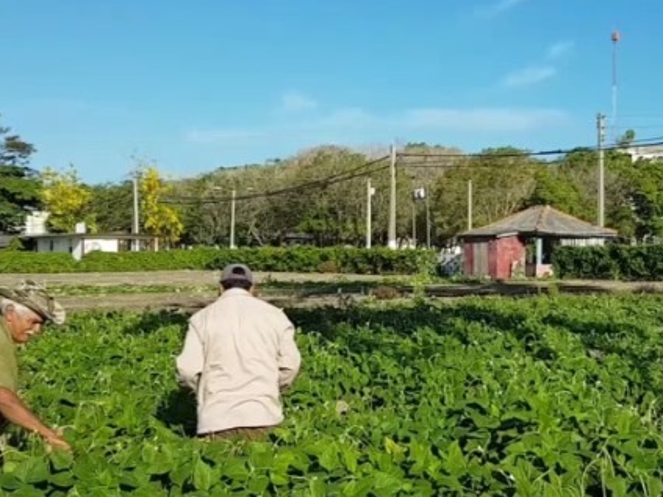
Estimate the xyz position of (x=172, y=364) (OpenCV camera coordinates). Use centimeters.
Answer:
(-132, 97, 769)

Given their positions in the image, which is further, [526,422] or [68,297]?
[68,297]

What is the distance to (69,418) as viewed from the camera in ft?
18.3

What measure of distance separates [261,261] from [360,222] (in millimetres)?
17588

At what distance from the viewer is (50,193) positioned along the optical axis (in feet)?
264

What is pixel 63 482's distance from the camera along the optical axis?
3188 millimetres

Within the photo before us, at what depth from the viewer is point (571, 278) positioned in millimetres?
45522

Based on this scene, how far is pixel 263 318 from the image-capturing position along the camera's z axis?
4917 millimetres

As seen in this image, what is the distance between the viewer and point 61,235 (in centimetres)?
7587

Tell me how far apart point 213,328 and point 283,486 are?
5.53 feet

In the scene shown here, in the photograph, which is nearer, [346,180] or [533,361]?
[533,361]

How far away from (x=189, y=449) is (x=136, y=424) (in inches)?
56.2

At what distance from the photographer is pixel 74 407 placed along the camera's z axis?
5.93 meters

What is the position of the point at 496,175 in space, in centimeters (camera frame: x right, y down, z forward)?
(1288, -567, 7177)

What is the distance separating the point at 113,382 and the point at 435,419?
2.99m

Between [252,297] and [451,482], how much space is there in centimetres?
189

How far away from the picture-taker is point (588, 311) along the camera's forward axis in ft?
50.4

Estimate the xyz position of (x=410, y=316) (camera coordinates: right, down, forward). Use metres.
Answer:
(1.07, 0.92, 12.42)

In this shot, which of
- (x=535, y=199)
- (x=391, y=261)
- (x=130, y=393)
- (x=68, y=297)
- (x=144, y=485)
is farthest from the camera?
(x=535, y=199)

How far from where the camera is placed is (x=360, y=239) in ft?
259

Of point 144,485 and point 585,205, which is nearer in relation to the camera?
point 144,485

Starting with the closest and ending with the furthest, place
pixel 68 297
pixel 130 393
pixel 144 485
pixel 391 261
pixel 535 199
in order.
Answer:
pixel 144 485 → pixel 130 393 → pixel 68 297 → pixel 391 261 → pixel 535 199

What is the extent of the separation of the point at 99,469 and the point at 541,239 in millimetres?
45281
